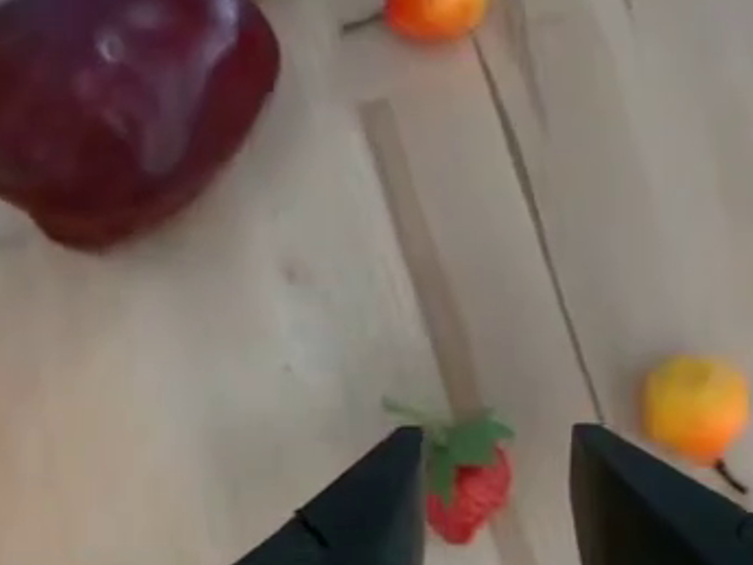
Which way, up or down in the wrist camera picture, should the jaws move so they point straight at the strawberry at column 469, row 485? Down
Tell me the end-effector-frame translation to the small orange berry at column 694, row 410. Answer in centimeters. Right: 6cm, down: 4cm, forward: 9cm
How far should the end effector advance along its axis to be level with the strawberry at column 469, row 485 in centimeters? Approximately 7cm
